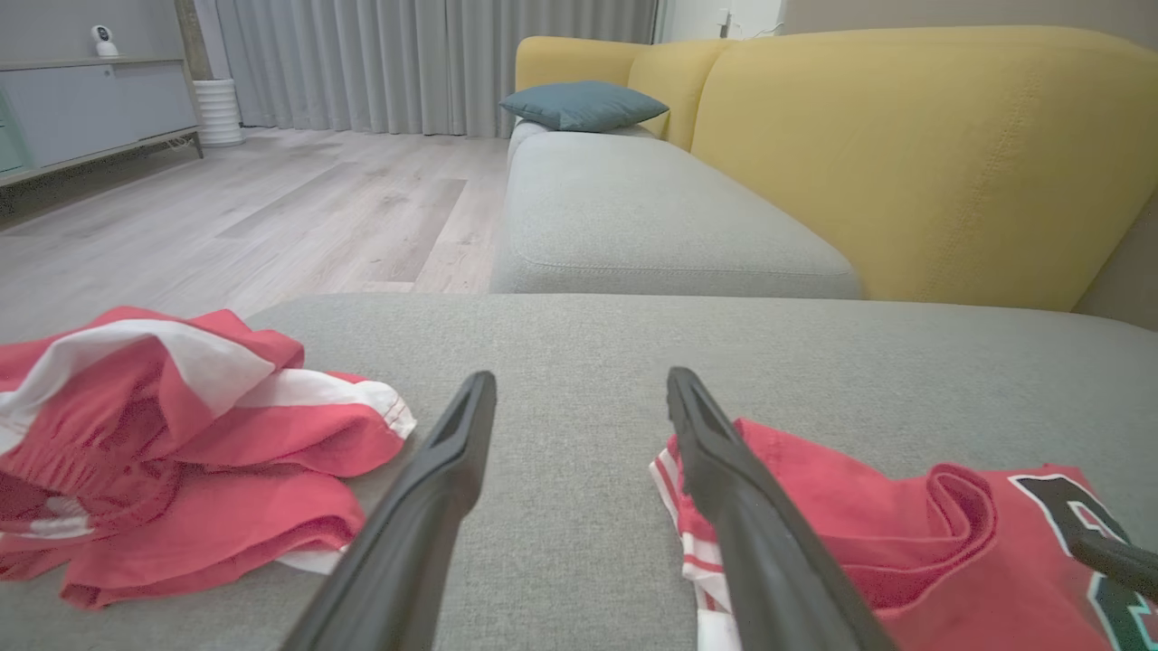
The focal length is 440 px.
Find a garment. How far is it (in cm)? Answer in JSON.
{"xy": [943, 539], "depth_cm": 14.6}
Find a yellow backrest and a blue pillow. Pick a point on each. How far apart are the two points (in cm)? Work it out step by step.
Yellow backrest: at (951, 143), depth ~ 56.9 cm
Blue pillow: at (593, 107), depth ~ 154.8 cm
Offset across the image ~ 72.6 cm
Depth offset = 154.8 - 56.9 = 97.9 cm
Straight-line distance = sqrt(offset across the image**2 + depth offset**2) = sqrt(72.6**2 + 97.9**2) = 121.9 cm
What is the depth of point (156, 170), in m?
2.09
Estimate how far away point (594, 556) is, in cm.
20.4
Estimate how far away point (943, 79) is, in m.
0.59
